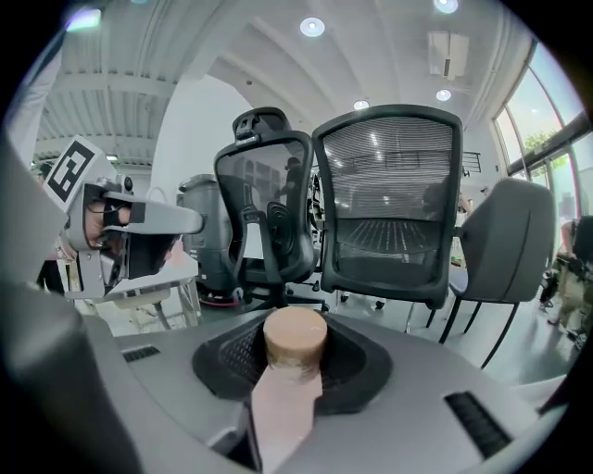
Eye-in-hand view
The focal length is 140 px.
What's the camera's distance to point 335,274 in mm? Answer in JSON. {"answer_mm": 488}
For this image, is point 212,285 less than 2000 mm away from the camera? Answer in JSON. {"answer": true}
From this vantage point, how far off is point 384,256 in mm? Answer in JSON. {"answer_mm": 440}
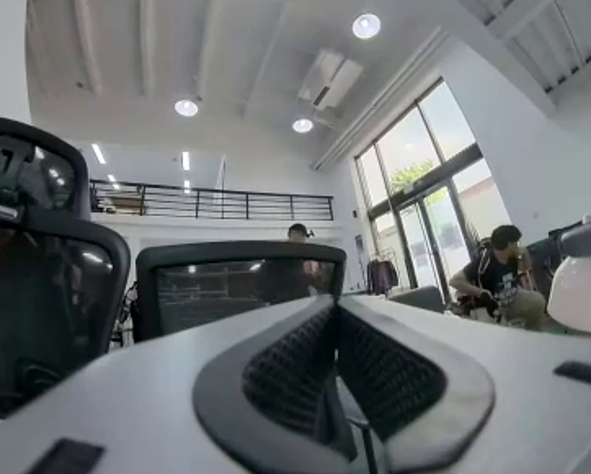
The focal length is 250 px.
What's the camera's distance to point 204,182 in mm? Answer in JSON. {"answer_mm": 6220}
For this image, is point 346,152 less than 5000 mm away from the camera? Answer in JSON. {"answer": false}
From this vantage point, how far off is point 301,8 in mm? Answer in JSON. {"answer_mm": 3340}
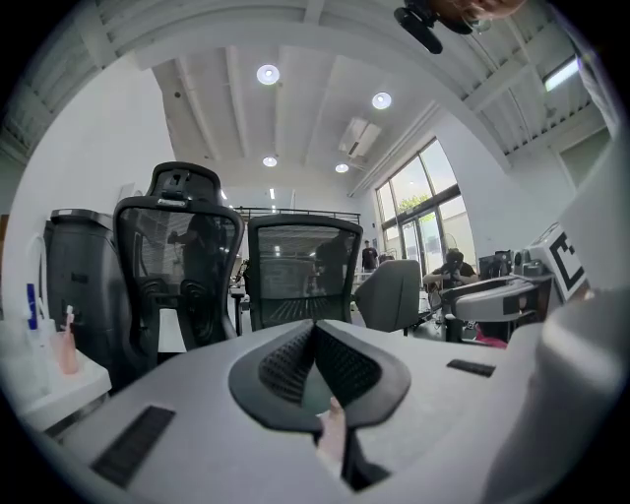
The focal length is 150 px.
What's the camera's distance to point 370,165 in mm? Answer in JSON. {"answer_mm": 5576}
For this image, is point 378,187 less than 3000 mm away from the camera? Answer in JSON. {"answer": false}
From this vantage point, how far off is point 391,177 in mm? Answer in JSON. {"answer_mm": 5387}
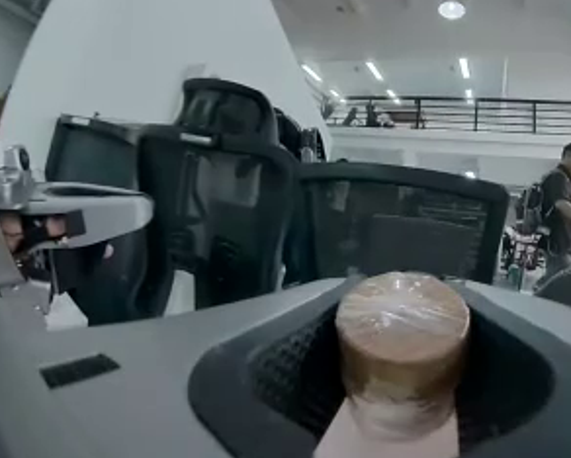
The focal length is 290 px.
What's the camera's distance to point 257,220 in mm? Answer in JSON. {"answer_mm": 848}
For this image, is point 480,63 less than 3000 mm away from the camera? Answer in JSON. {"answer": false}
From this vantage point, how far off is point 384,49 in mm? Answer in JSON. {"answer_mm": 5524}
